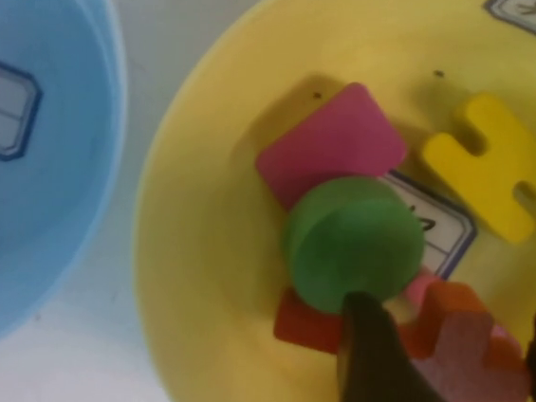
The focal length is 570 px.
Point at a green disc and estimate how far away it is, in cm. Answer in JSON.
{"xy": [355, 241], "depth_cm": 13.5}
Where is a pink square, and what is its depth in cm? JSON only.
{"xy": [337, 139], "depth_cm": 14.2}
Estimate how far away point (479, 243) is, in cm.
15.4
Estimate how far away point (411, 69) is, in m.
0.149
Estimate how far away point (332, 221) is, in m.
0.133
